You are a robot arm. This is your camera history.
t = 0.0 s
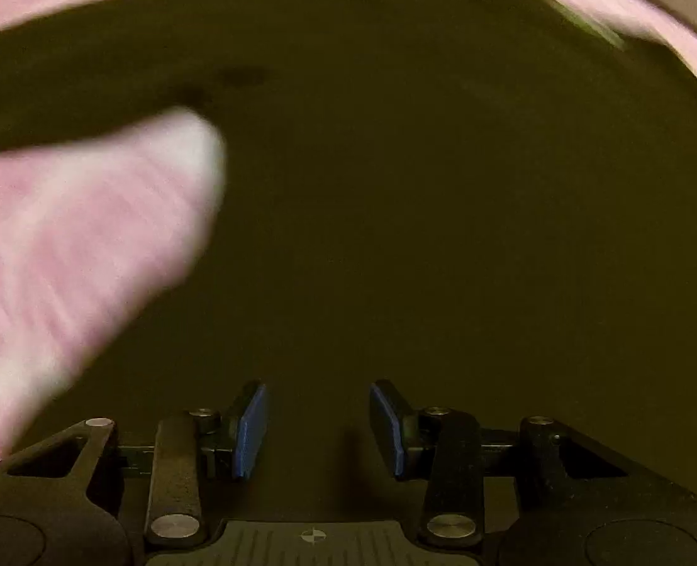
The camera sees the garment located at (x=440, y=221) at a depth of 0.239 meters.
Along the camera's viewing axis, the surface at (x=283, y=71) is 0.264 meters out.
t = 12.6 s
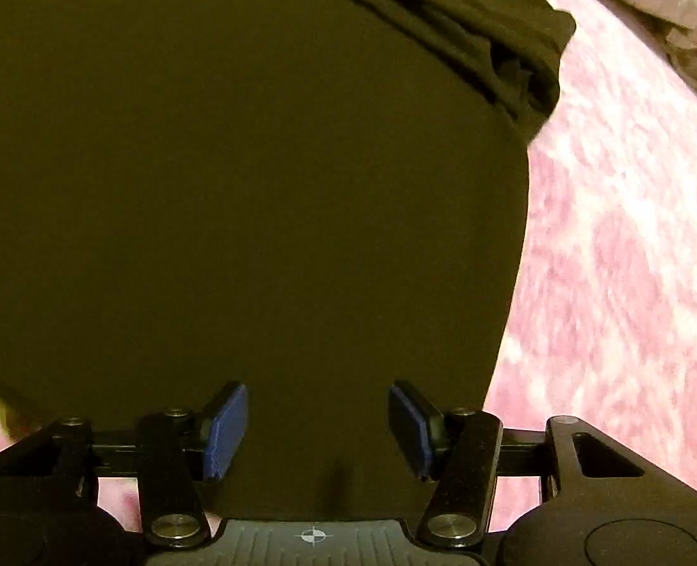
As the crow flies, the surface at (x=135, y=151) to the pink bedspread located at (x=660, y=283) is 0.416 meters.
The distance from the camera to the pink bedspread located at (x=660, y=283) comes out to 0.347 meters.
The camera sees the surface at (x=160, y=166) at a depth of 0.226 meters.
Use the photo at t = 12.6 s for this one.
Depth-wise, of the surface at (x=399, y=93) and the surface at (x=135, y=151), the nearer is the surface at (x=135, y=151).
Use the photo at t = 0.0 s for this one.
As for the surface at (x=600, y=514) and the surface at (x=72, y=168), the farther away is the surface at (x=72, y=168).
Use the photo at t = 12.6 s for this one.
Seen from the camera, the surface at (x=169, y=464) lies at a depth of 0.073 meters.
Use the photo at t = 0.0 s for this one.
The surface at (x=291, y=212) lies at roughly 0.230 meters from the camera.
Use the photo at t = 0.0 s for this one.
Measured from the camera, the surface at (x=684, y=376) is 0.229 meters away.
